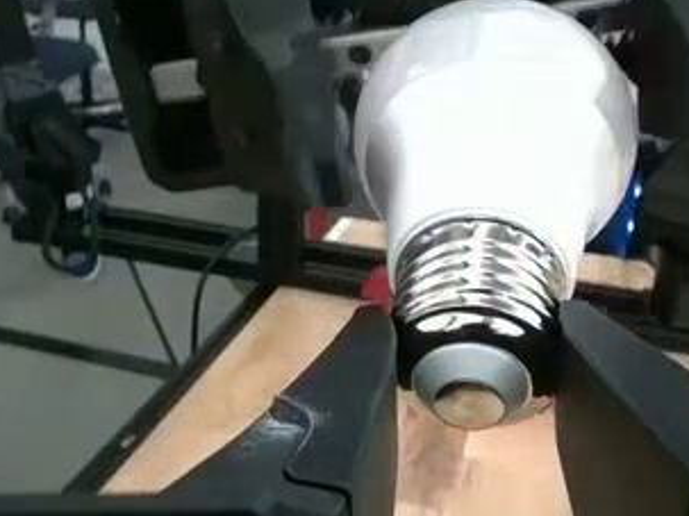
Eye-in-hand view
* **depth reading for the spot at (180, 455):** 48.6 centimetres
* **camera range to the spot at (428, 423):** 51.8 centimetres
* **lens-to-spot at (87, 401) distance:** 178.0 centimetres
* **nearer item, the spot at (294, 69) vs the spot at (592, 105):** the spot at (592, 105)
